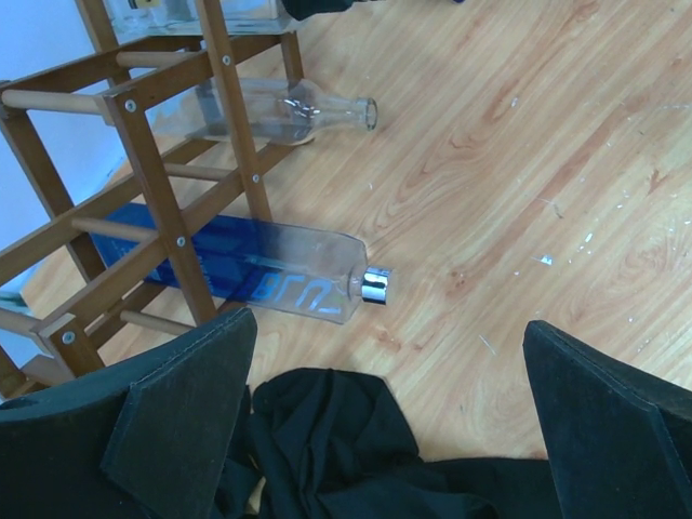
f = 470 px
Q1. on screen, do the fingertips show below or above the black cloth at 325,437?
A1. above

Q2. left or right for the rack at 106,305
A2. left

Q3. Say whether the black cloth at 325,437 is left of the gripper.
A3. yes

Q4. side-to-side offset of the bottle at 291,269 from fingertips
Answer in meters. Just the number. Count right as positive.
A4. -0.09

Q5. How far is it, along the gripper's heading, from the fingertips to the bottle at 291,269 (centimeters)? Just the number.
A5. 17

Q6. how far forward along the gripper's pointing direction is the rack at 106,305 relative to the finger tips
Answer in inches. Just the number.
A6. 4

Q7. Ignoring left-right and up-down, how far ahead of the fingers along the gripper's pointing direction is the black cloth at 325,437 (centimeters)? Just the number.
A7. 6

